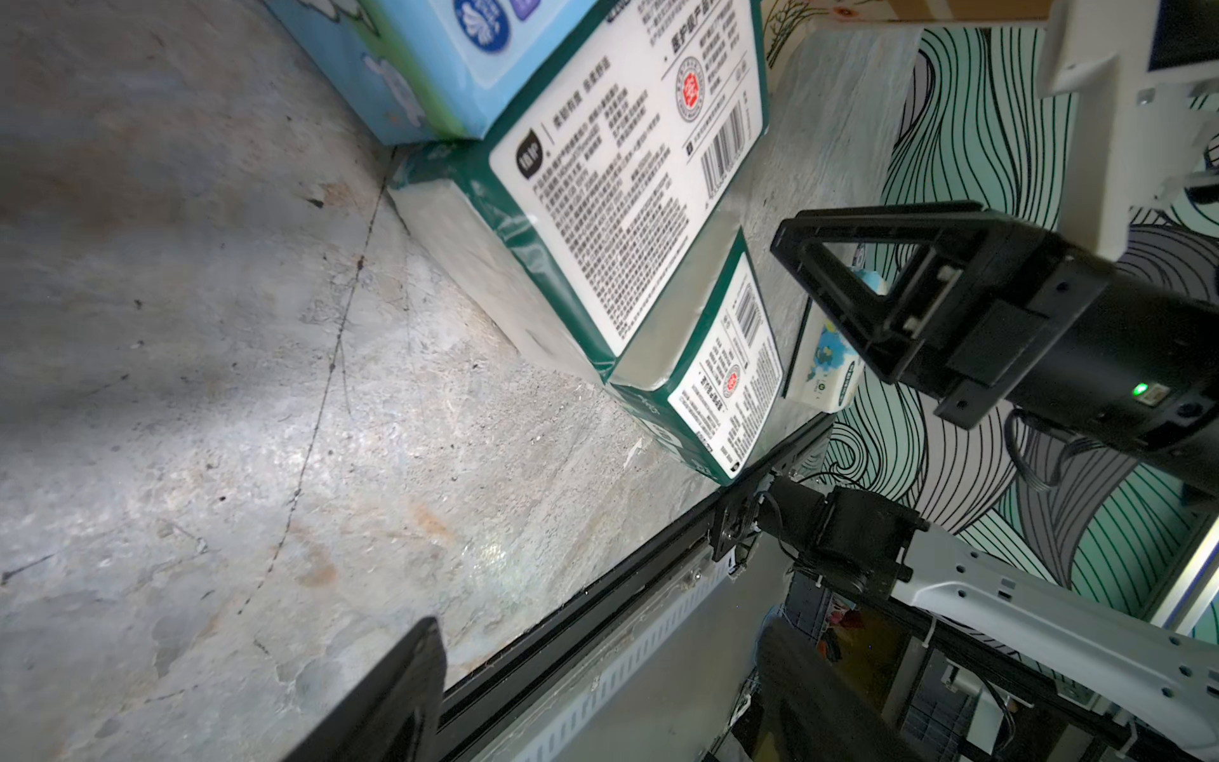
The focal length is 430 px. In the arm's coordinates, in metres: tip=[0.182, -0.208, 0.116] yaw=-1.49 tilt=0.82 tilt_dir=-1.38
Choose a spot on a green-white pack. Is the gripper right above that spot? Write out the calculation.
Green-white pack: at (560, 213)
Spot straight below the gripper: (393, 452)
Gap right in the picture ~ 0.036 m
Gap up in the picture ~ 0.080 m
Picture right, in the arm's axes = (cos(yaw), sin(yaw)) = (cos(-1.49), sin(-1.49)) = (0.081, -0.997)
Picture up, in the arm's axes = (-sin(yaw), cos(yaw)) = (0.997, 0.081)
Move = gap right * picture right + gap up * picture up = 0.036 * (0.081, -0.997) + 0.080 * (0.997, 0.081) = (0.083, -0.029) m
New position = tip + move = (0.182, -0.208) + (0.083, -0.029) = (0.265, -0.237) m
Length of the move = sqrt(0.083**2 + (-0.029)**2) = 0.088 m
Lined up (within 0.02 m)? 0.088 >= 0.02, so no
